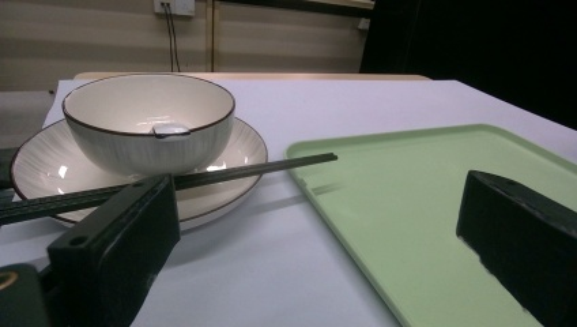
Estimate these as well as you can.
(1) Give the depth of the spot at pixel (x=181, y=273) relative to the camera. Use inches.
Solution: 7.3 in
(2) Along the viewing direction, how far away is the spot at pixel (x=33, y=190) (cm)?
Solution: 19.4 cm
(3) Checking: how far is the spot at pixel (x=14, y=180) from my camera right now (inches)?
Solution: 7.4 in
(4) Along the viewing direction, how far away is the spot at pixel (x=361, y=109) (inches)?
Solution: 18.4 in
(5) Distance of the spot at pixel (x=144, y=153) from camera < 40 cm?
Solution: yes
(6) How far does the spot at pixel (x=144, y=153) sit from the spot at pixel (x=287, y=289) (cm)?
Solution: 12.5 cm
